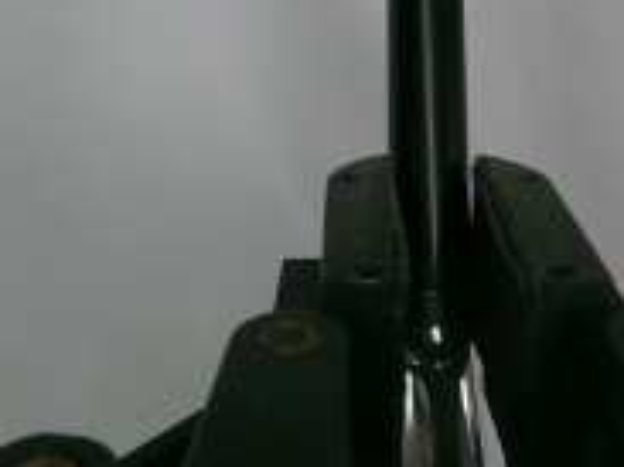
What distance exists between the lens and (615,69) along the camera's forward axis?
0.541 feet

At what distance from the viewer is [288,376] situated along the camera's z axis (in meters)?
0.066

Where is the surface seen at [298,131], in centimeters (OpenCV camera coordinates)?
(-0.3, -2.3, 16.4)

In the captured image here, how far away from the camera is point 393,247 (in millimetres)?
80

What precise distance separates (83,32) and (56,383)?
7.6 centimetres

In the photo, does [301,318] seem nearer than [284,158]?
Yes

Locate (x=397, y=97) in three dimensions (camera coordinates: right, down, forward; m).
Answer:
(0.011, -0.017, 0.091)

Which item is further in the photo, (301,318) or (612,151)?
(612,151)

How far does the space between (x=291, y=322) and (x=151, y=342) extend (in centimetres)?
9.3

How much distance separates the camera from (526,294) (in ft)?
0.241

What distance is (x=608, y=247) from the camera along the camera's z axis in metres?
0.161

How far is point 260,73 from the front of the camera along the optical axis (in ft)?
0.543

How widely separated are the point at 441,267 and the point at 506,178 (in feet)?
0.045

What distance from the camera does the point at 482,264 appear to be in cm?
8.8

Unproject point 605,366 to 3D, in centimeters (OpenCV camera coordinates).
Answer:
(2.7, 1.2, 6.7)

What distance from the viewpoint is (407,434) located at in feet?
0.281

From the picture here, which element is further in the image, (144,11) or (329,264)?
(144,11)

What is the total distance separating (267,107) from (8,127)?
56 millimetres

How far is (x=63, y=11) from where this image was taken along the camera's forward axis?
167 millimetres

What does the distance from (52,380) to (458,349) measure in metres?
0.101
